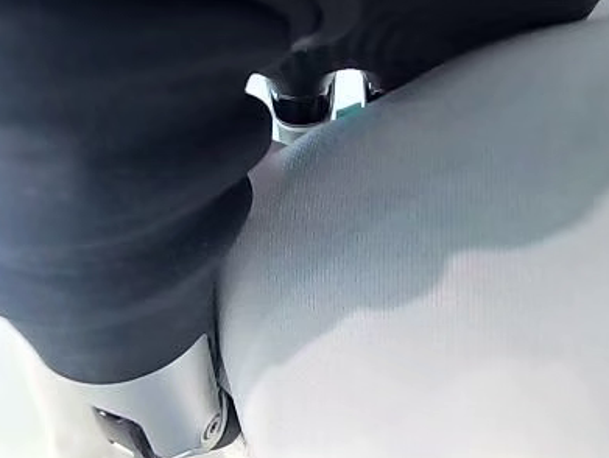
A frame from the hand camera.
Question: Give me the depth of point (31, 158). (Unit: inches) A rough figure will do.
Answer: Approximately 2 in

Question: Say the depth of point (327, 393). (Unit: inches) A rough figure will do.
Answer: Approximately 3 in

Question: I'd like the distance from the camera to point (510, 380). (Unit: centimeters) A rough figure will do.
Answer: Approximately 8 cm

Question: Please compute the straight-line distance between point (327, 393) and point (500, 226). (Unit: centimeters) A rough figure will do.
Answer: Approximately 4 cm

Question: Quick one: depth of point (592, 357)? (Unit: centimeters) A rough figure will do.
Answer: Approximately 8 cm

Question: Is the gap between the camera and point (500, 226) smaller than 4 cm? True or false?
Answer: False

